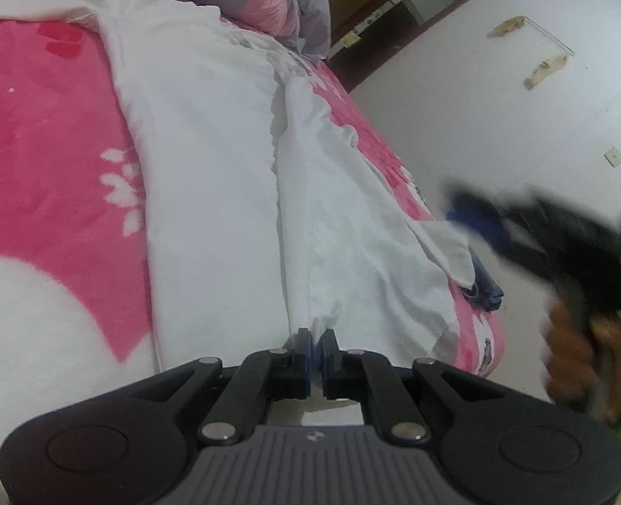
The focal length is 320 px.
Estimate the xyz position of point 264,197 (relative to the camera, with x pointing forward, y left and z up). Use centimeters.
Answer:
(22.2, 3.2, 3.8)

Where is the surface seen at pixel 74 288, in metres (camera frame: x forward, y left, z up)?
(0.093, 0.084, -0.012)

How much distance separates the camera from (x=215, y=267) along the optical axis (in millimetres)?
151

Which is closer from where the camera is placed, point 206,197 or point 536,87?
point 206,197

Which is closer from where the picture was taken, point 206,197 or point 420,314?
point 206,197

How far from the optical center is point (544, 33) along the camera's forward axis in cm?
117.9

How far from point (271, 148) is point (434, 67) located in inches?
74.94

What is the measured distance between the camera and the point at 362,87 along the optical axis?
200.6 centimetres

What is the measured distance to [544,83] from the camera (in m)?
1.212

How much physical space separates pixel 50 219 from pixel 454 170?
5.648 feet

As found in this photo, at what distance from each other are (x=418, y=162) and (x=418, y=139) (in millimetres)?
144

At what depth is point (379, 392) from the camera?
0.076m

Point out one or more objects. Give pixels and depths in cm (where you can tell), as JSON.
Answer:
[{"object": "white shirt", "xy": [208, 169], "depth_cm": 19.2}, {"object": "pink floral blanket", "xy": [44, 148]}]

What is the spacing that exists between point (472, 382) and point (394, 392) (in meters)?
0.023

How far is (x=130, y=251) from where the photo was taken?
0.399ft

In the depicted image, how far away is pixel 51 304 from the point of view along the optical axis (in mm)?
82

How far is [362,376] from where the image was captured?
96mm

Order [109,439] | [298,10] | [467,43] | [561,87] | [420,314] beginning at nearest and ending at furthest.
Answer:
[109,439], [420,314], [298,10], [561,87], [467,43]
